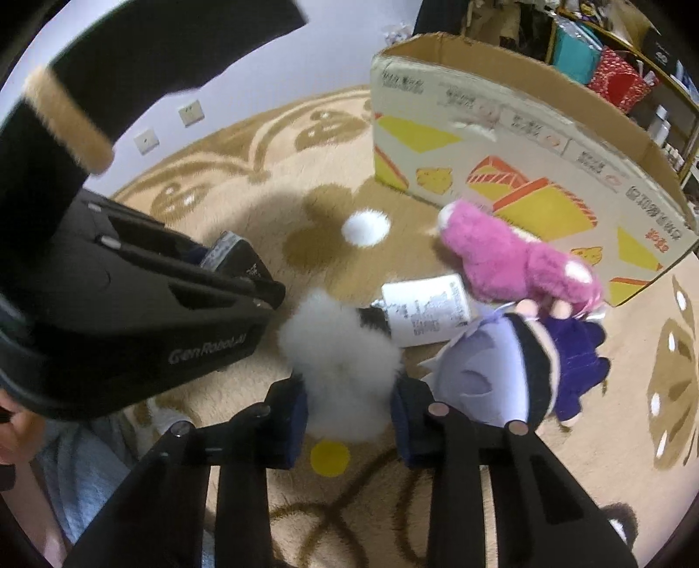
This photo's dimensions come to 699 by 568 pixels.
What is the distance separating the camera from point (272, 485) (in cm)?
11.6

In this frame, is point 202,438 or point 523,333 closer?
point 202,438

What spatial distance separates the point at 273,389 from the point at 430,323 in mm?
97

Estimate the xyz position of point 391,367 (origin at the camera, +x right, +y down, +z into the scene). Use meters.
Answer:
(0.018, 0.033, 0.109)

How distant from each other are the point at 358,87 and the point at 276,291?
39.1 cm

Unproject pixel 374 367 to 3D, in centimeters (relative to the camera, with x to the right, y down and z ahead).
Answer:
(1.1, 3.2, 10.8)

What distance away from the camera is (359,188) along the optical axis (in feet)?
0.683

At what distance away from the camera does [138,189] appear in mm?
254

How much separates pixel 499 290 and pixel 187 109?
112.3 cm

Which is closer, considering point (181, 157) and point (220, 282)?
point (220, 282)

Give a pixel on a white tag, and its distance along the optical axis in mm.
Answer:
(426, 310), 155 mm

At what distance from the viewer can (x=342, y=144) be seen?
240 mm

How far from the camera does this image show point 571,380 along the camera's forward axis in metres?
0.096

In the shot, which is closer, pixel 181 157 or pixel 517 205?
pixel 517 205

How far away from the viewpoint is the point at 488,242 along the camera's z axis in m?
0.126

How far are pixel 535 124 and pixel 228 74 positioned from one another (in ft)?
3.508

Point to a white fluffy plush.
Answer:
(340,358)

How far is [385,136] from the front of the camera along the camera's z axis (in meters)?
0.164

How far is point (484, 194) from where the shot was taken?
0.519 feet
